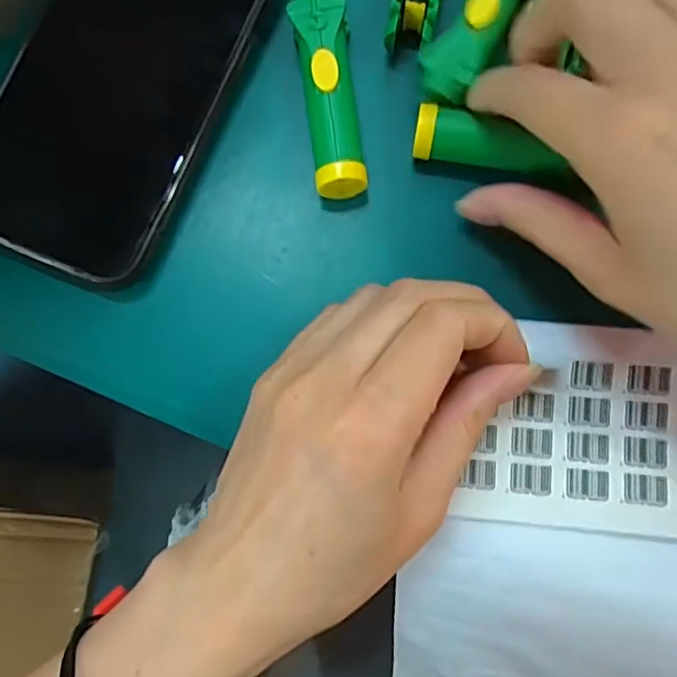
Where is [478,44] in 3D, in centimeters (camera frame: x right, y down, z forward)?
(5.3, -11.0, 23.1)

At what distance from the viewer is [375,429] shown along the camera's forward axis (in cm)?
16.7

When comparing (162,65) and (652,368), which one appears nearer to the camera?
(652,368)

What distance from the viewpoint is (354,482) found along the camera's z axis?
169 mm

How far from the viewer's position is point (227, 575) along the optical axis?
0.190 m

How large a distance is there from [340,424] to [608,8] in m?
0.135

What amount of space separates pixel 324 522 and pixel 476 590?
8.5 centimetres

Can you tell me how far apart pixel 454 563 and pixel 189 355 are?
125 mm

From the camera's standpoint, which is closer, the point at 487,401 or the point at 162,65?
the point at 487,401

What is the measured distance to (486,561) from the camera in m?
0.219

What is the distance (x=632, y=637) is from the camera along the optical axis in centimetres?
21.8

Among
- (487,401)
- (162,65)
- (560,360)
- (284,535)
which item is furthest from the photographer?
(162,65)

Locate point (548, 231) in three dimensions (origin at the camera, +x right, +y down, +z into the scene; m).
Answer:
(0.069, -0.035, 0.201)

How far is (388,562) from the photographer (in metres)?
0.187

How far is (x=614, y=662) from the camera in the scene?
22.3 centimetres

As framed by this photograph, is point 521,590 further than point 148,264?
No

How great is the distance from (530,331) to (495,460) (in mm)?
50

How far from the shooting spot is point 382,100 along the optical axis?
0.254 metres

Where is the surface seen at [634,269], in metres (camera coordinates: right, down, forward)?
(0.083, -0.019, 0.170)

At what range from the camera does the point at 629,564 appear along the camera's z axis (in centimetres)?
21.4

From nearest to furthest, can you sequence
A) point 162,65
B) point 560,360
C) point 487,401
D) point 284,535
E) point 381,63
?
point 284,535, point 487,401, point 560,360, point 381,63, point 162,65

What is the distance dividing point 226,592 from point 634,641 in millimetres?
146
